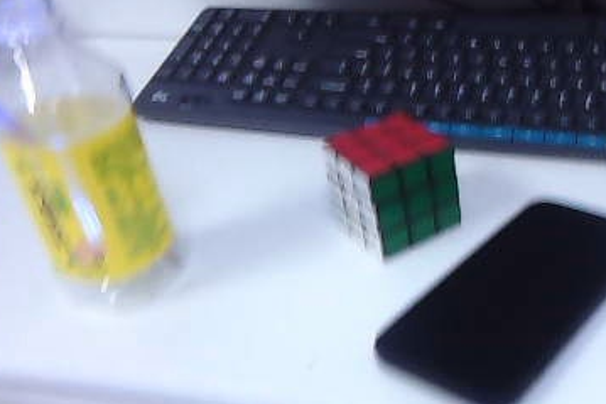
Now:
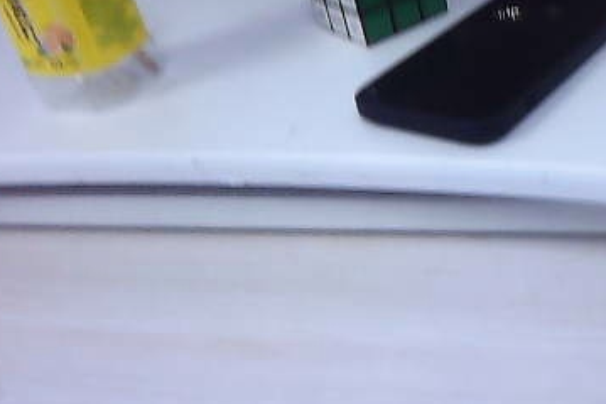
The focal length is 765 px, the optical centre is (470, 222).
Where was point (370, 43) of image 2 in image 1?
[386, 256]
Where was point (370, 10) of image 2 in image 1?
[389, 230]
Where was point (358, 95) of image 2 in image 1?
[376, 342]
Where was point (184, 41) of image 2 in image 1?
[206, 224]
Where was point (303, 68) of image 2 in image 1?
[321, 280]
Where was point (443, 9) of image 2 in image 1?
[457, 221]
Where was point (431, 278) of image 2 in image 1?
out of view
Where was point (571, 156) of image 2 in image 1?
out of view
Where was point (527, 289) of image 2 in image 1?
out of view
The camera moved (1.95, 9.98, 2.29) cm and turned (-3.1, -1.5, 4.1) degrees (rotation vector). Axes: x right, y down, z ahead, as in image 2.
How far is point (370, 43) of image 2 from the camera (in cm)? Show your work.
Same point in image 1: (386, 256)
Lens distortion: small
Corrected for the turn = (386, 256) rotated by (3.1, 1.5, -4.1) degrees = (407, 220)
Disparity in y = 220 − 43 = 177 px
Pixels from centre = 220 − 222 = -2 px
Depth = (focal length × move down − pixels from centre × move ahead) / disparity = (765 × 9.98 − (-2) × 2.29) / 177 = (7634.7 − (-4.58)) / 177 = 7639.28 / 177 = 43.2 cm
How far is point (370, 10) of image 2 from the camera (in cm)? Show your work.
Same point in image 1: (389, 230)
Lens distortion: small
Corrected for the turn = (389, 230) rotated by (3.1, 1.5, -4.1) degrees = (408, 194)
Disparity in y = 194 − 10 = 184 px
Pixels from centre = 194 − 222 = -28 px
Depth = (focal length × move down − pixels from centre × move ahead) / disparity = (765 × 9.98 − (-28) × 2.29) / 184 = (7634.7 − (-64.12)) / 184 = 7698.82 / 184 = 41.8 cm
